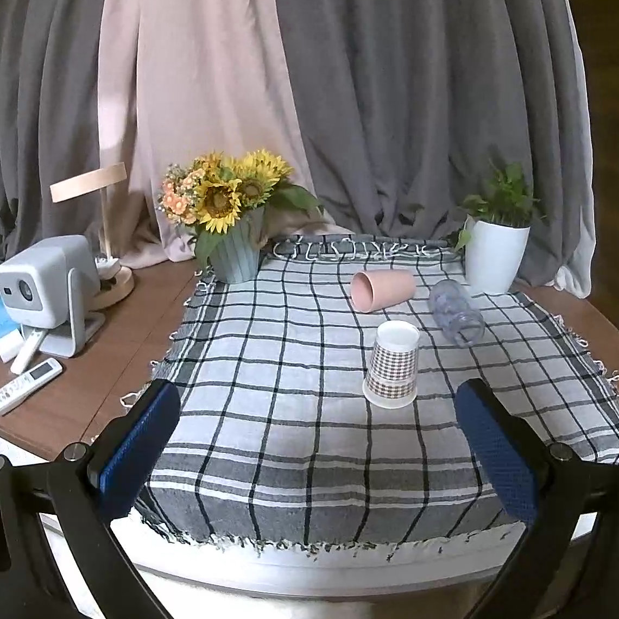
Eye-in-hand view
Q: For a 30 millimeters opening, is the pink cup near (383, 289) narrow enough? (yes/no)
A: No
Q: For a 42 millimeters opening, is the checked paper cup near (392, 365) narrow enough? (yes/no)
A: No
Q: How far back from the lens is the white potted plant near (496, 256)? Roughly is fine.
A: 24 inches
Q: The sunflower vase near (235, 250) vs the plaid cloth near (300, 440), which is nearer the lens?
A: The plaid cloth
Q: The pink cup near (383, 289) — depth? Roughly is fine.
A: 22 inches
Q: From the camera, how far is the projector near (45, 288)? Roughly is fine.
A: 15 inches
